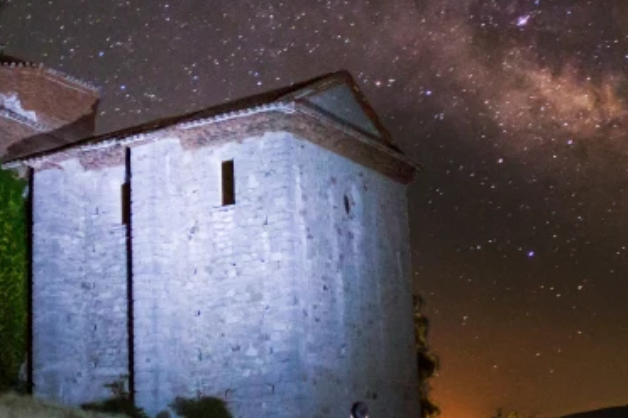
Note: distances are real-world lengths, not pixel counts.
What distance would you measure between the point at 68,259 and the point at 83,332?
1814 mm

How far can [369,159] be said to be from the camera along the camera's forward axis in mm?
25700

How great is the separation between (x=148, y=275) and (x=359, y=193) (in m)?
5.25

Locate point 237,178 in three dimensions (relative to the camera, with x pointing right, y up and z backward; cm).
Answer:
(-165, 66, -2325)

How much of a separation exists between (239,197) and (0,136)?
8822mm

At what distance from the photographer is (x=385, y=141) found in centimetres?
2680

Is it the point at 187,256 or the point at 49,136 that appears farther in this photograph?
the point at 49,136

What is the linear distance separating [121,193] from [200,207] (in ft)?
8.91

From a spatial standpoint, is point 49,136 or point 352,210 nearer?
point 352,210

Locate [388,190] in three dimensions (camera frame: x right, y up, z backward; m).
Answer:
(1.81, 0.46, -26.56)

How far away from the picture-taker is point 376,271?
25314 mm

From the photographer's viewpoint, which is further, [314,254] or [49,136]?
[49,136]

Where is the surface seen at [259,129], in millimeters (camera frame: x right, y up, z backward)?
(-1169, 1712, -23119)

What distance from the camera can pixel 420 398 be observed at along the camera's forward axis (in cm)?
2829

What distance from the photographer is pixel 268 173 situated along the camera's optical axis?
22.9 m

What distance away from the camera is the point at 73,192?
25.7 m

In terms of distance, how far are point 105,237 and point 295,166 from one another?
5243 millimetres

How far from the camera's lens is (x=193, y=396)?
74.9 feet

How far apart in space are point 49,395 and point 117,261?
11.3 feet

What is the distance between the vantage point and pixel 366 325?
24.4m

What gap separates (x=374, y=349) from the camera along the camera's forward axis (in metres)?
24.6
